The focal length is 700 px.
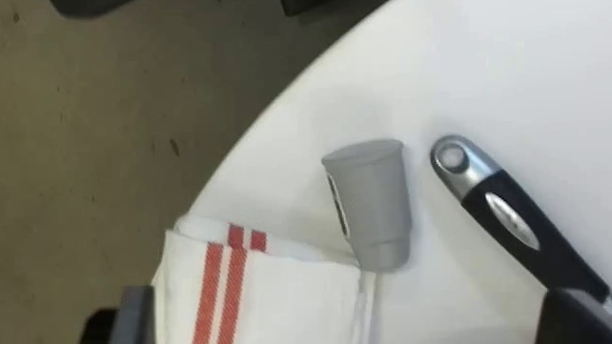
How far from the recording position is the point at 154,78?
1.28m

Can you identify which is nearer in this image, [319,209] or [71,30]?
[319,209]

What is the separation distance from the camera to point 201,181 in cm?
128.9

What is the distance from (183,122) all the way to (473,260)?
922mm

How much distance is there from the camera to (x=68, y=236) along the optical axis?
4.481ft

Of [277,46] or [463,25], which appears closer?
[463,25]

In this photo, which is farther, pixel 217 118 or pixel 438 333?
pixel 217 118

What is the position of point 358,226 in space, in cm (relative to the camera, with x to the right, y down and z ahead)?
(3.0, 3.2, 40.7)

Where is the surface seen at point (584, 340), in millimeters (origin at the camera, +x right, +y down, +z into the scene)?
(56, 35, 149)

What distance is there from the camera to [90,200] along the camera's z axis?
4.408ft

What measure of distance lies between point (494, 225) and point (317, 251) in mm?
106

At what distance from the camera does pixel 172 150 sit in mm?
1292

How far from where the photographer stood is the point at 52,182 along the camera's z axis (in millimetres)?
1355

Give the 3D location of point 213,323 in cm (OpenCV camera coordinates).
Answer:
(-5.8, 9.4, 42.5)

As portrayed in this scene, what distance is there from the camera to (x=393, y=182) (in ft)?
1.31

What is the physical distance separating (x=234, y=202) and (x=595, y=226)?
0.21 metres

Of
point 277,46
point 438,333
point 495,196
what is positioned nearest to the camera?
point 495,196

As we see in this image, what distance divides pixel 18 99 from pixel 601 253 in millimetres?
1207

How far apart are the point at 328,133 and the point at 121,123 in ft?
3.10

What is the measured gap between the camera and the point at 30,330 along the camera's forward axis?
4.660ft

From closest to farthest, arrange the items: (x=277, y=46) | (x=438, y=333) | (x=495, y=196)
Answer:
(x=495, y=196) → (x=438, y=333) → (x=277, y=46)

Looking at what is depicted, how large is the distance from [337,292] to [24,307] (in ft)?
3.90

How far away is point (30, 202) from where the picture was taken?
1.38 meters
